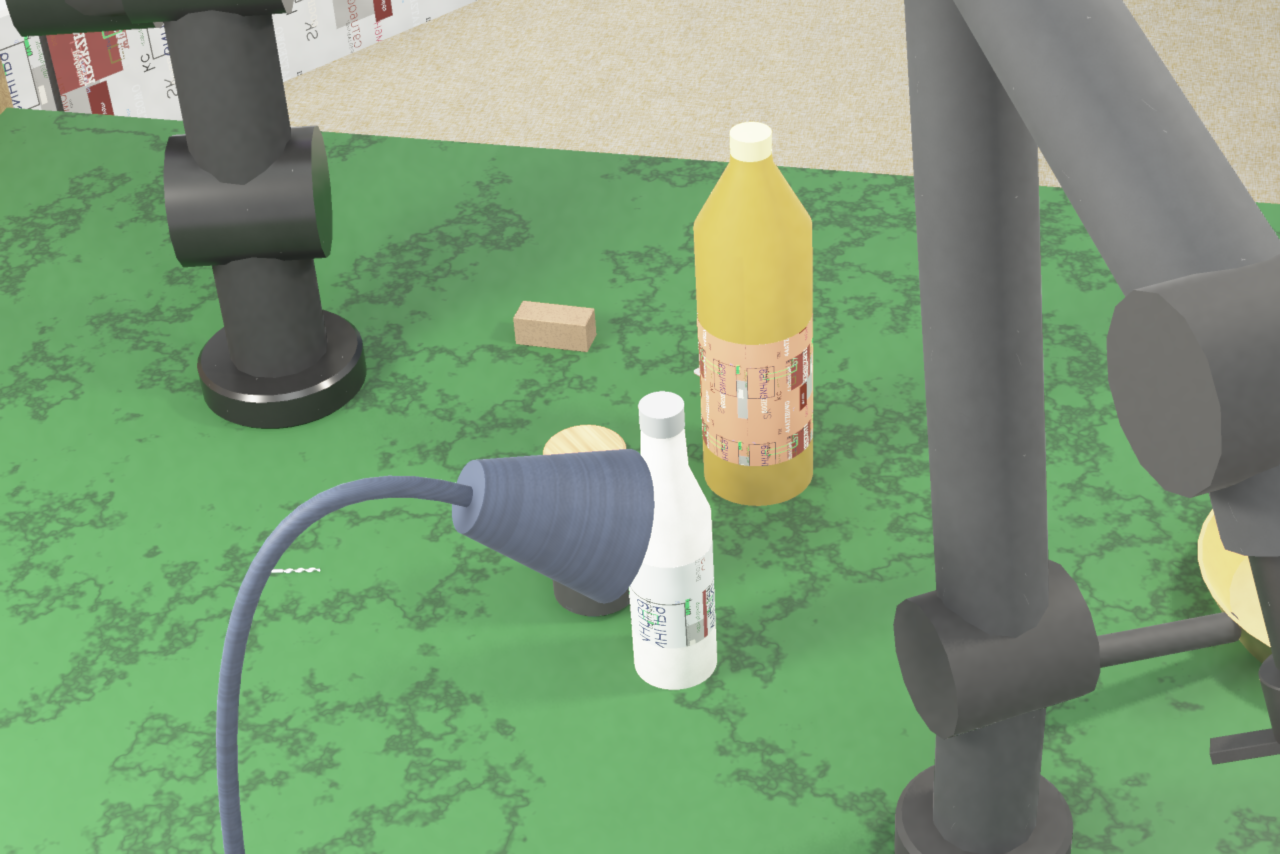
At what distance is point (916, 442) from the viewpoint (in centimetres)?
173.0

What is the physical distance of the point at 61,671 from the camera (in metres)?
1.563

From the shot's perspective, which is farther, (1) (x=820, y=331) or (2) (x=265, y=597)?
(1) (x=820, y=331)

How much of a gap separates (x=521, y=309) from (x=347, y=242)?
25.0cm

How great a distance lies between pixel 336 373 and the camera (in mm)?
1791

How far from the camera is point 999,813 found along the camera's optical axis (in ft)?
4.292

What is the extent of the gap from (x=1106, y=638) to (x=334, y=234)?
91.9 cm

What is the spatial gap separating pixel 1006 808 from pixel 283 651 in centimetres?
56.0

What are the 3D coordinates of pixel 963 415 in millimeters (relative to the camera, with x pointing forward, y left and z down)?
(1164, -178, -6)

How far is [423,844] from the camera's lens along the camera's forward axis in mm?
1408

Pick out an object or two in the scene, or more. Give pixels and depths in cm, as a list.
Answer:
- box (555, 326): 185.0 cm

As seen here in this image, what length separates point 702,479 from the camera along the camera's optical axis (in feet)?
5.596

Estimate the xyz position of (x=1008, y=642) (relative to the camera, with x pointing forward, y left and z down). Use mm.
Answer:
(1226, -214, 125)

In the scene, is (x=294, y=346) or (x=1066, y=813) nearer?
(x=1066, y=813)

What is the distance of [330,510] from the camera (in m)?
1.098

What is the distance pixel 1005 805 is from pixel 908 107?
2.679 m

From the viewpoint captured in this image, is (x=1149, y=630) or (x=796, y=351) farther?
(x=796, y=351)

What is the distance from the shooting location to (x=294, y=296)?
1755 mm
